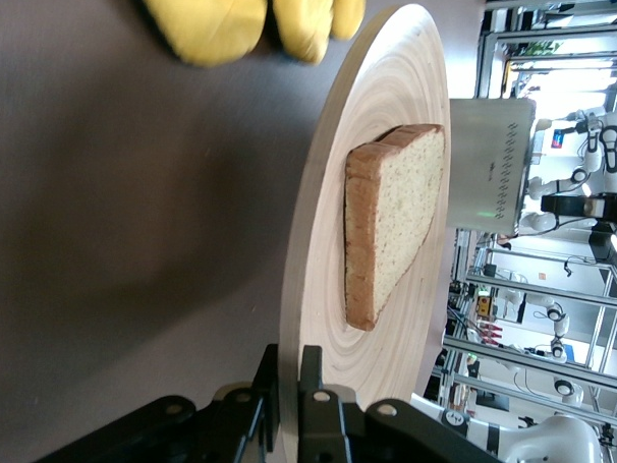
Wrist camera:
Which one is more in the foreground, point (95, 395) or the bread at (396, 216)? Point (95, 395)
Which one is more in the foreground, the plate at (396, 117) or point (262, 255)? The plate at (396, 117)
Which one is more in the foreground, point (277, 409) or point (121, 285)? Point (277, 409)
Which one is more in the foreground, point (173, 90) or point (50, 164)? Point (50, 164)
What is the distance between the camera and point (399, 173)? 20.7 cm
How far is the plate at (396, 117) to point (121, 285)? 17.8 cm
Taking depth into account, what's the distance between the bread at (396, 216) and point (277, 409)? 12.5 cm
